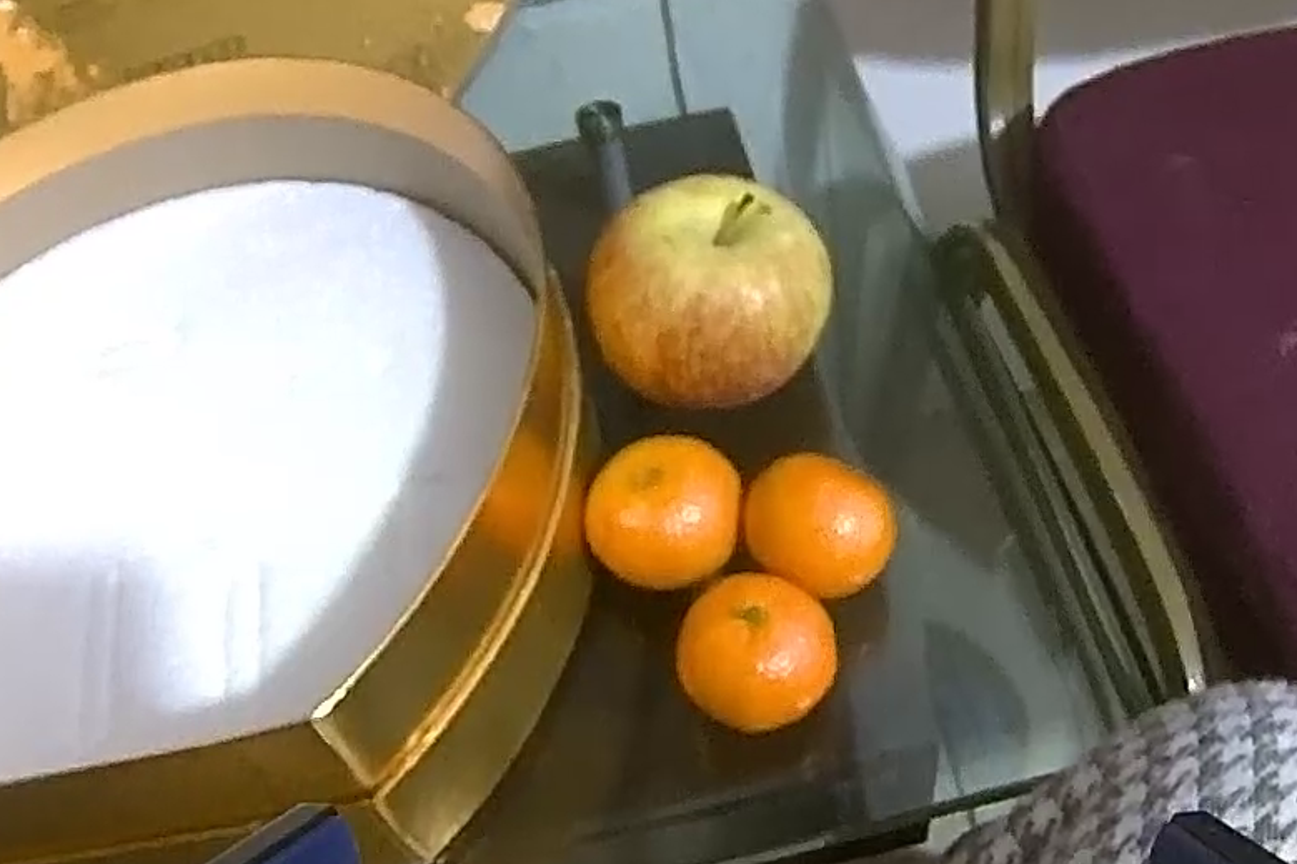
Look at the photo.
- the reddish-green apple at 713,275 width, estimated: 79 millimeters.
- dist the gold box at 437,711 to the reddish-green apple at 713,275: 158 millimeters.
